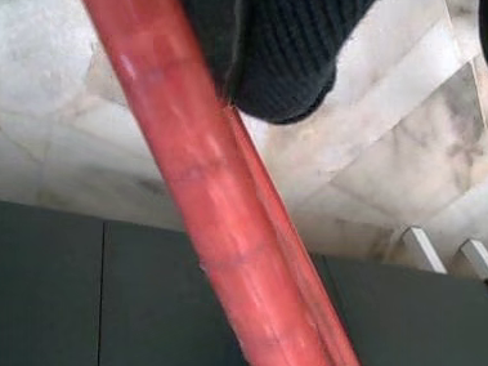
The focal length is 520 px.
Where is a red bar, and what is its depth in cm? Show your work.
Location: (188, 156)
Edge pixels: (146, 139), (223, 102)
Size in pixels = √((223 − 146)² + (139 − 102)²) = 85 px
True size ≈ 1.0 cm
Depth = focal length × true size / size in pixels = 520 × 1.0 / 85 = 6.1 cm
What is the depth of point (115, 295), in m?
0.65
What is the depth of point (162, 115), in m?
0.06
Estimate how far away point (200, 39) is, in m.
0.07
